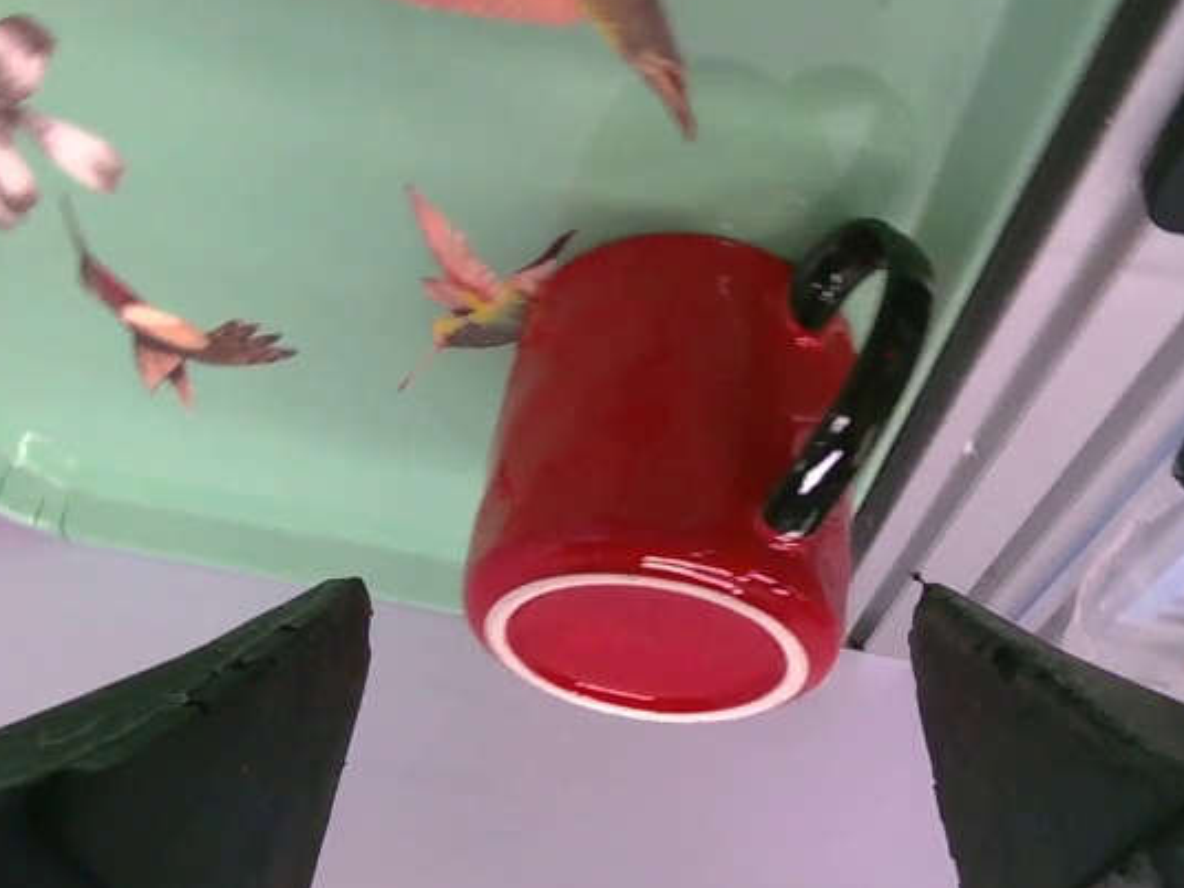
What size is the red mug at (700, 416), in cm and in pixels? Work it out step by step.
True size ≈ 11.3 cm
Opposite edges: (619, 715), (747, 244)
Apparent size = √((747 - 619)² + (715 - 244)²) = 488 px
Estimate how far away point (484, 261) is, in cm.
23.5
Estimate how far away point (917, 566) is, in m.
0.32
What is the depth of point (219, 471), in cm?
33.1
